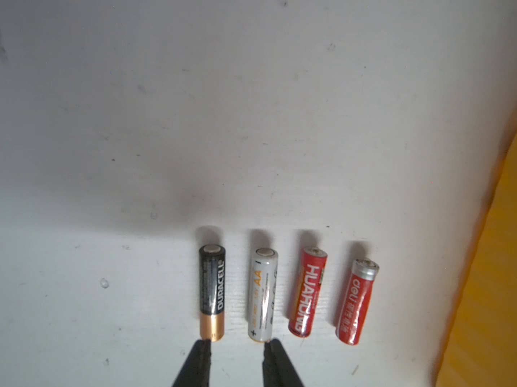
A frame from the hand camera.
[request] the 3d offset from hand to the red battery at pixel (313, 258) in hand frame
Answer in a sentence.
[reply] The TCP reaches the red battery at pixel (313, 258) after a tool-frame translation of 39 millimeters right, 10 millimeters up and 41 millimeters forward.
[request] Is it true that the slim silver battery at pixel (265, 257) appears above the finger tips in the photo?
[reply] Yes.
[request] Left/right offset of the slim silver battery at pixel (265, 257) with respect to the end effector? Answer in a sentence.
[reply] Lining my fingers up with the slim silver battery at pixel (265, 257) takes a sideways move of 13 millimeters right.
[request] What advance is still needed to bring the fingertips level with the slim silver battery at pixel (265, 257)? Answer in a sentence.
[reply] Only counting the approach direction, the slim silver battery at pixel (265, 257) is forward of the fingertip plane by 39 millimeters.
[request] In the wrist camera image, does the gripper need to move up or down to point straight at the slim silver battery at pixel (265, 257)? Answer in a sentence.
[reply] To point right at the slim silver battery at pixel (265, 257), the image-frame shift for the gripper is up.
